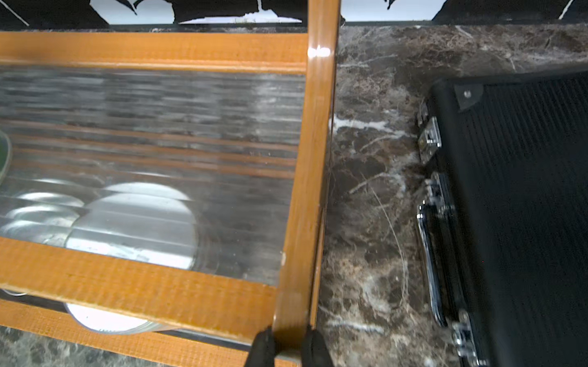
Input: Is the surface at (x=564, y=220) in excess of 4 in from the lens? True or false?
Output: True.
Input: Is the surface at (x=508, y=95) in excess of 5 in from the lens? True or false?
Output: True.
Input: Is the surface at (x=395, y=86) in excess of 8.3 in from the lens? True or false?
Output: True.
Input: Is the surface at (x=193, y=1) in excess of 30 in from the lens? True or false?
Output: False.
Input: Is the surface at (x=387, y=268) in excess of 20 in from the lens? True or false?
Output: False.
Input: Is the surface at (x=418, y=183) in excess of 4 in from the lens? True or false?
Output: True.
